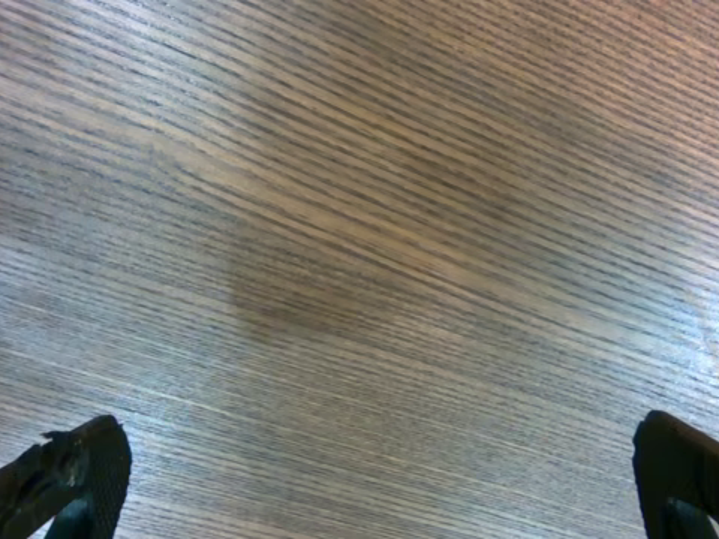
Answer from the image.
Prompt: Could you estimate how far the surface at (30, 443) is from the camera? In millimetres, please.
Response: 142 millimetres

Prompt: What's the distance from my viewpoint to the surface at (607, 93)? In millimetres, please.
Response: 120 millimetres

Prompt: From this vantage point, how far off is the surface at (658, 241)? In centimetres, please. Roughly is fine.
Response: 13 centimetres

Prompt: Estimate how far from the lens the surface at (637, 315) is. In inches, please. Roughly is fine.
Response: 5 inches

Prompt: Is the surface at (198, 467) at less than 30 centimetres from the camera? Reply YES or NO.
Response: YES

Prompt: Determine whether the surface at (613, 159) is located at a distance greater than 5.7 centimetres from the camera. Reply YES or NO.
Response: YES

